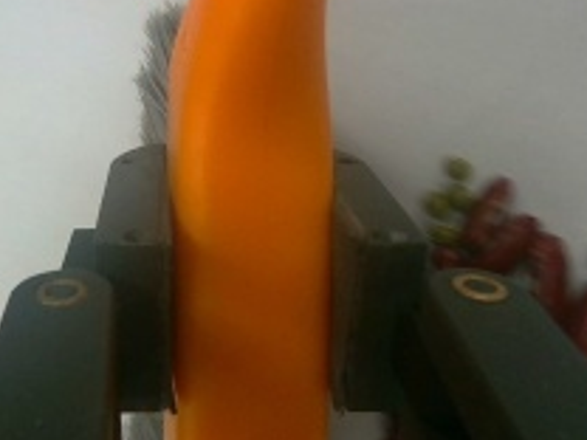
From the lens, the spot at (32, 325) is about 6.3 centimeters away.
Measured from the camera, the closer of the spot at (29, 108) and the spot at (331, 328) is the spot at (331, 328).
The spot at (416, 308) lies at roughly 8.0 centimeters from the camera.
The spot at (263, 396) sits 8.4 centimeters from the camera.
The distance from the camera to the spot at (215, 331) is 7.9 centimeters.
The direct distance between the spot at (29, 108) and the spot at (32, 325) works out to 11.9 centimeters.
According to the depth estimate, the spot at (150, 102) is 14.8 centimeters from the camera.
